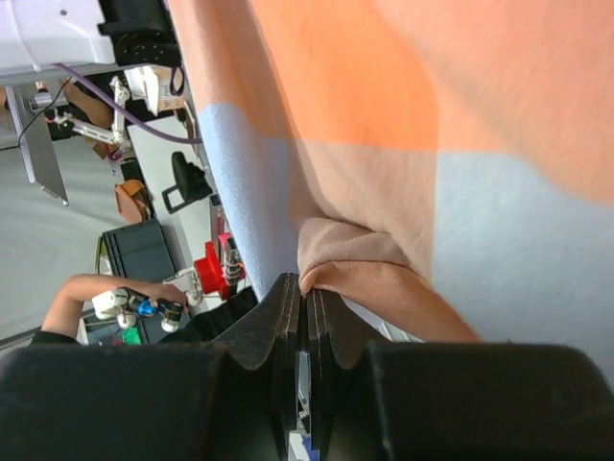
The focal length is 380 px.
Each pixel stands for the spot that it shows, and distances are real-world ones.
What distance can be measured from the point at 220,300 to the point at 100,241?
129.5 centimetres

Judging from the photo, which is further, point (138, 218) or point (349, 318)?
point (138, 218)

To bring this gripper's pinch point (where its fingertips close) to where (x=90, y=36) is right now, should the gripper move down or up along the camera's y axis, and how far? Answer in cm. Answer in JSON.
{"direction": "up", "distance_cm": 23.2}

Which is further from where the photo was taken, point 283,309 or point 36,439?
point 283,309

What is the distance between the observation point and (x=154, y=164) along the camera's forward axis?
2.370 meters

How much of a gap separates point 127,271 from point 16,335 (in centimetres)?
82.2

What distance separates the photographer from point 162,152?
2384 mm

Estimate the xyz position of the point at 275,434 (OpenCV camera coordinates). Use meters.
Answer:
(-0.005, 0.035, 0.064)

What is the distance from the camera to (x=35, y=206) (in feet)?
7.932

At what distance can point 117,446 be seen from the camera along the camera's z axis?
2.8 cm

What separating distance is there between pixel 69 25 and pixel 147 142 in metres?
2.175

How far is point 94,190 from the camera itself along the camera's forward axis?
2571 mm

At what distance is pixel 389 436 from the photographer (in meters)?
0.031

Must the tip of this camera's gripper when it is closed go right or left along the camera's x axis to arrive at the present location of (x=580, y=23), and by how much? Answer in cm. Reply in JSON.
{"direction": "right", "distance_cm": 7.9}

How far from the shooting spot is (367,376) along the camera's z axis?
3.7 centimetres

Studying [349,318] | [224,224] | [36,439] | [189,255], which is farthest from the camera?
[189,255]

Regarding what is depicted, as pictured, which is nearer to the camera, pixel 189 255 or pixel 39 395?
pixel 39 395

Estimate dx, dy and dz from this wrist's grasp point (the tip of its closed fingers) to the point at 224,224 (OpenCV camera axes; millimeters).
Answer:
(-197, -31, 784)

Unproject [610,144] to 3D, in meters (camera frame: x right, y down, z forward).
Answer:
(0.086, -0.024, 0.105)

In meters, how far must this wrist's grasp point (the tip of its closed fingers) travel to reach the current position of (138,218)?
2.446

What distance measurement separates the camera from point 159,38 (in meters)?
0.450

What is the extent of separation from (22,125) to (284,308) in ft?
3.139

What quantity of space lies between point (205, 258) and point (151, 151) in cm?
159.9

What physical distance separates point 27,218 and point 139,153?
82.7cm

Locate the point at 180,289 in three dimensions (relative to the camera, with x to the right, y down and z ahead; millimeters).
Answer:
(-347, 168, 1054)

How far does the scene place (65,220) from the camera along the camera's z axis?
2456 mm

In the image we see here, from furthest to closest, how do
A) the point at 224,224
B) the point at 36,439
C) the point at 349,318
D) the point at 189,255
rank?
1. the point at 189,255
2. the point at 224,224
3. the point at 349,318
4. the point at 36,439
